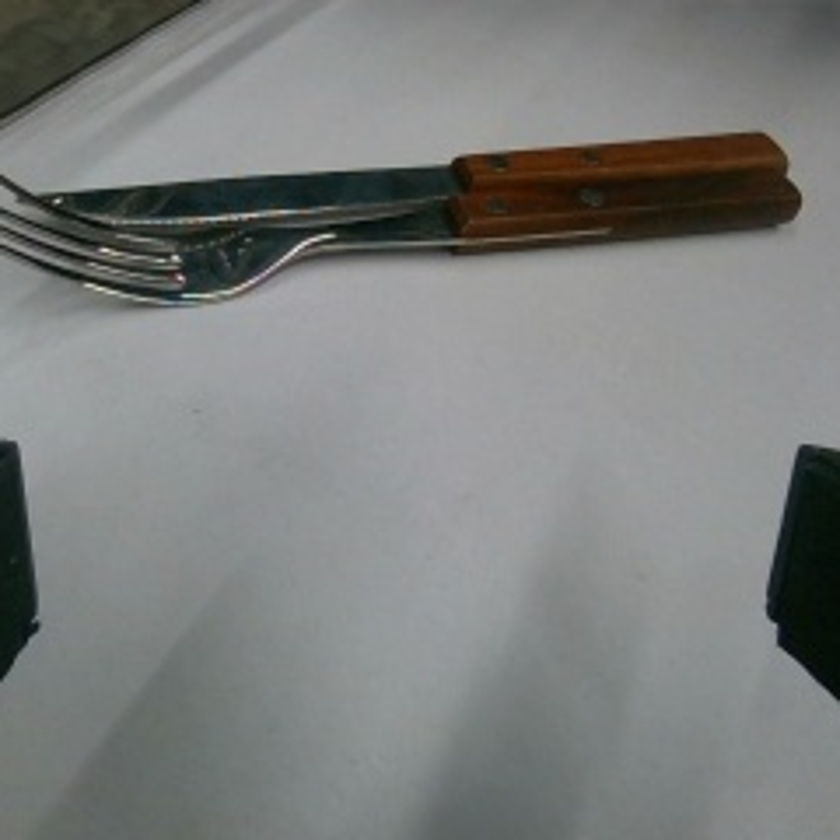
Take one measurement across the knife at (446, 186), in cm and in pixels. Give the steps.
Actual size: about 18.5 cm
Edges: (73, 216), (785, 159)
Size in pixels = sqrt((785 - 73)^2 + (216 - 159)^2) = 714 px
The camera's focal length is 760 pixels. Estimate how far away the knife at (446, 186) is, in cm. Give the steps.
Distance from the camera = focal length * actual size / size in pixels = 760 * 18.5 / 714 = 19.7 cm
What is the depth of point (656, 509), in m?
0.150
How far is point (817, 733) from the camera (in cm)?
12.6
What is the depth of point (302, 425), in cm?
15.3
